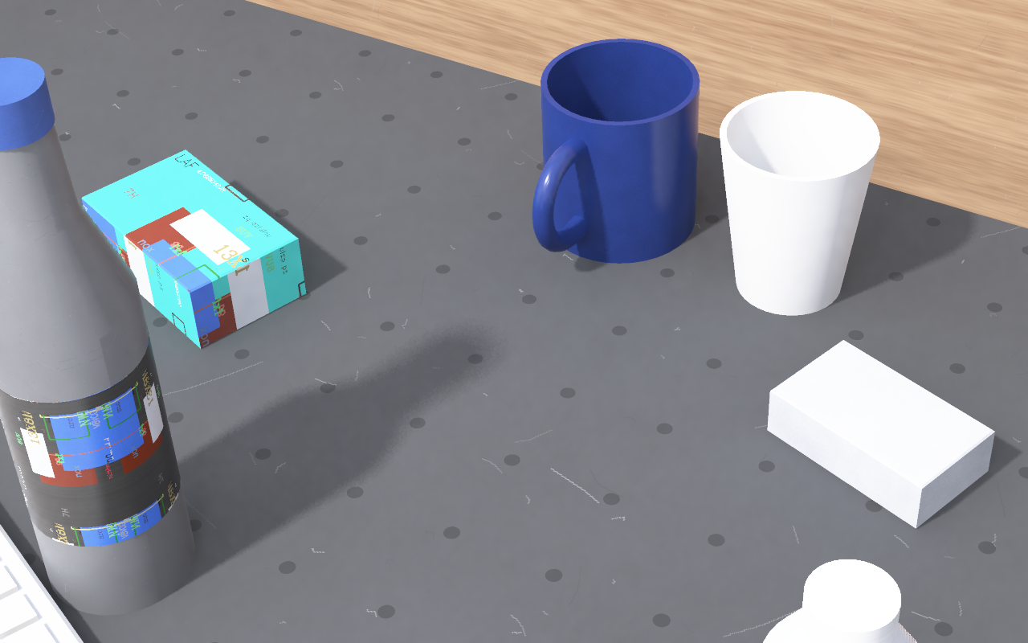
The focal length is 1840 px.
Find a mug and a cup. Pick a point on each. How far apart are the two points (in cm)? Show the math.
Mug: pixel (616, 163), depth ≈ 85.2 cm
Cup: pixel (795, 214), depth ≈ 80.8 cm
Gap across the image ≈ 8.1 cm
Depth gap = 85.2 − 80.8 = 4.4 cm
Total distance = √(gap across the image² + depth gap²) = √(8.1² + 4.4²) = 9.2 cm
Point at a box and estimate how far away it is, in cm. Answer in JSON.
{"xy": [198, 247], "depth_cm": 85.5}
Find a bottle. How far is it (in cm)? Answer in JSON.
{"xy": [80, 379], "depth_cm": 65.3}
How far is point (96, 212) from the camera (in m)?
0.882
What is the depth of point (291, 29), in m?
1.069
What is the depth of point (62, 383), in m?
0.652
